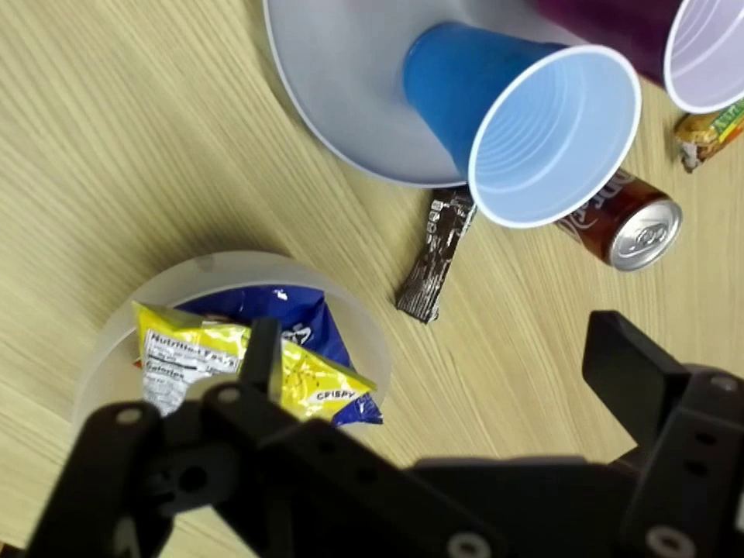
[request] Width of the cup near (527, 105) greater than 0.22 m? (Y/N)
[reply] N
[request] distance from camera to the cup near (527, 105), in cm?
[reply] 33.2 cm
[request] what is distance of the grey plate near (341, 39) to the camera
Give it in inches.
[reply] 12.9 in
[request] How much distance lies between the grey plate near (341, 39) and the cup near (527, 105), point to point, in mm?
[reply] 115 mm
